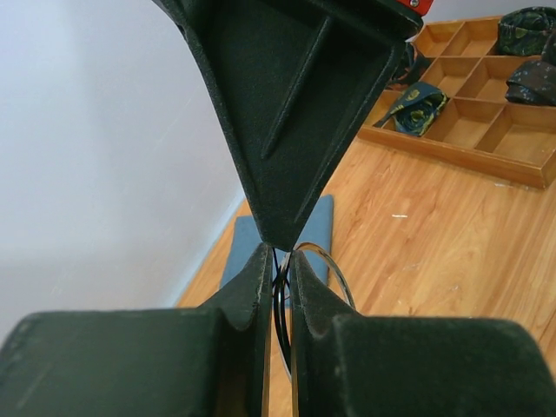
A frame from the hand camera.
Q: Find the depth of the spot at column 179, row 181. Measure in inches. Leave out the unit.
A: 30.3
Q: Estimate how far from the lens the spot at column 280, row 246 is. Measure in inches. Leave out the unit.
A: 5.1
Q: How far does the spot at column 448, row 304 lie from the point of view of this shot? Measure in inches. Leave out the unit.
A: 16.9
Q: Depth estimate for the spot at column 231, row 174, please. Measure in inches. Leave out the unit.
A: 33.1
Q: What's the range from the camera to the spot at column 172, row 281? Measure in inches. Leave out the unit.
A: 32.1
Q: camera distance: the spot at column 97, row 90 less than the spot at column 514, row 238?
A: No.
